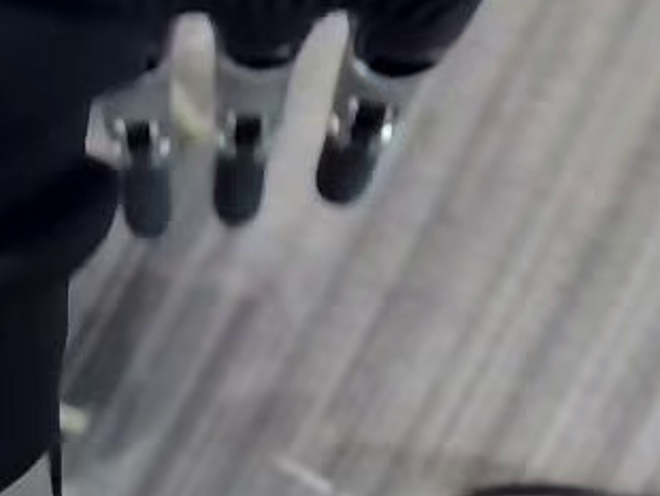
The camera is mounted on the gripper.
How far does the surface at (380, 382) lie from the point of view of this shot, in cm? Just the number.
60.6
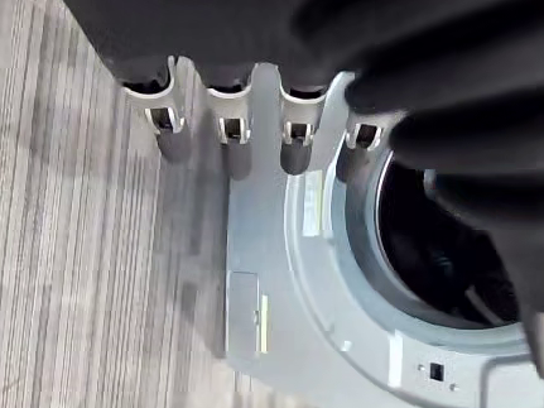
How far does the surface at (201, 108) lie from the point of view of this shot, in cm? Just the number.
70.4
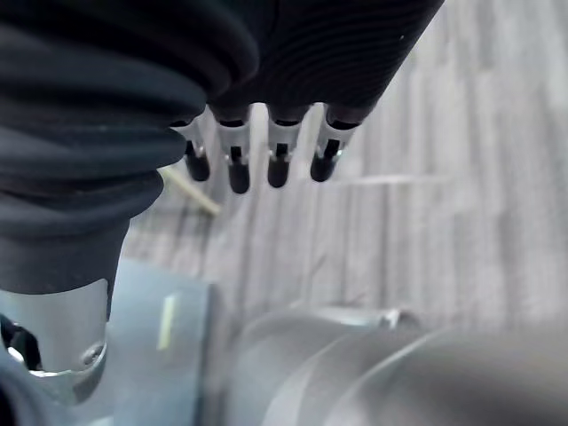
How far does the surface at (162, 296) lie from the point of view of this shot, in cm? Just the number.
48.9
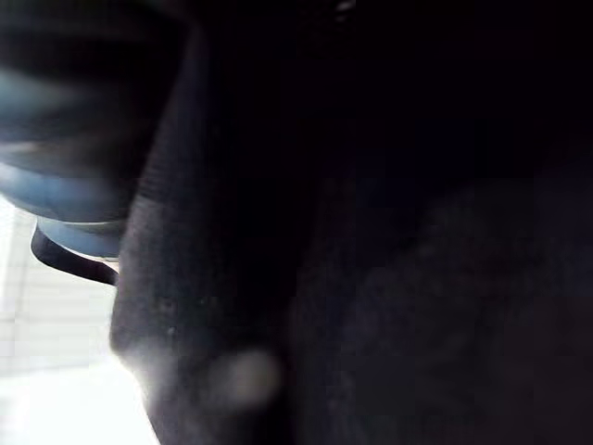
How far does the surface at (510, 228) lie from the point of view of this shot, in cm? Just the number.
6.6
